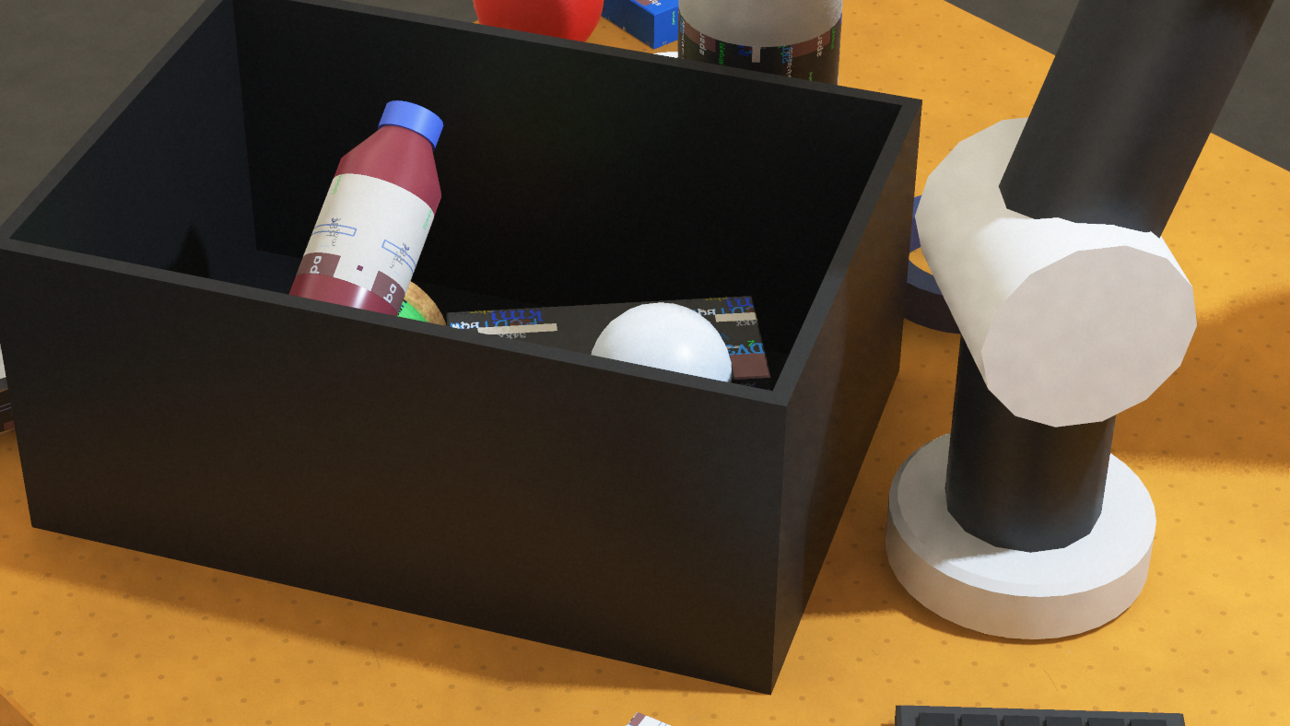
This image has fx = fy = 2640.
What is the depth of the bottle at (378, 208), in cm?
125.8
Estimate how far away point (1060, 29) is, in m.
3.51
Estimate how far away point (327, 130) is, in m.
1.43
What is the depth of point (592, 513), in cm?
118.9
